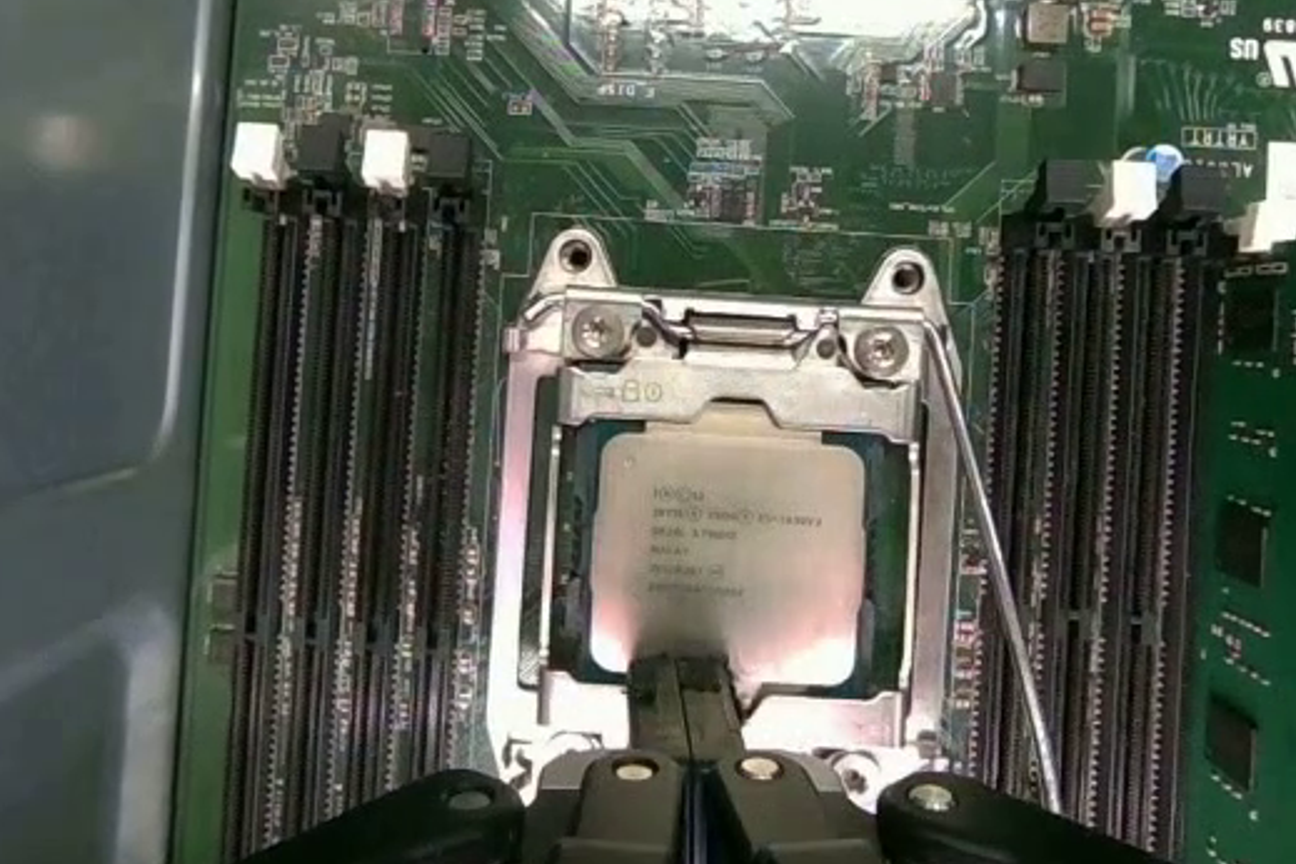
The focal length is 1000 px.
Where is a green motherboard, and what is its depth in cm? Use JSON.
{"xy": [648, 31], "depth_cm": 17.0}
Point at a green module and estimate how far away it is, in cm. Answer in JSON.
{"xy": [1262, 553], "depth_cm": 14.3}
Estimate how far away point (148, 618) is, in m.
0.161
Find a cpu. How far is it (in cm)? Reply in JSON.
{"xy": [725, 548], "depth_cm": 15.9}
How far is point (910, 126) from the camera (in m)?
0.168
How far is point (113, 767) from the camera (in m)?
0.159
